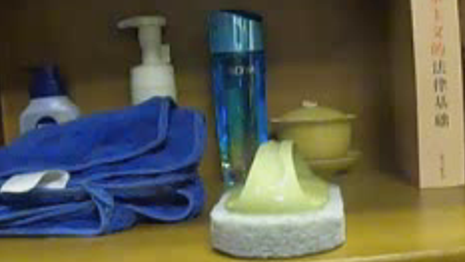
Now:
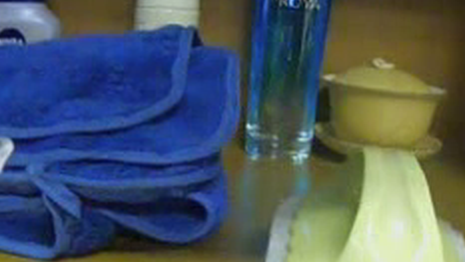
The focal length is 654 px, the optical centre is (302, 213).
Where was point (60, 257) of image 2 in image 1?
[104, 233]
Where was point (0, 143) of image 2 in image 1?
[61, 173]
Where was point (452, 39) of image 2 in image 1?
[361, 75]
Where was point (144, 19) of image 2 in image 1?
[137, 96]
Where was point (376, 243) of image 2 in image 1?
[261, 178]
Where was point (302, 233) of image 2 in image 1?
[233, 189]
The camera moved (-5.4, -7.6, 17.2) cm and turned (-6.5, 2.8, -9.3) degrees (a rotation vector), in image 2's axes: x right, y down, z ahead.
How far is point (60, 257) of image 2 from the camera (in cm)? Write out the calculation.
In image 1: (104, 233)
Lens distortion: too large to triangulate
Depth by eye ~ 24.5 cm
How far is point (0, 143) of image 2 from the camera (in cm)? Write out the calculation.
In image 1: (61, 173)
Lens distortion: too large to triangulate
Depth by eye ~ 24.3 cm
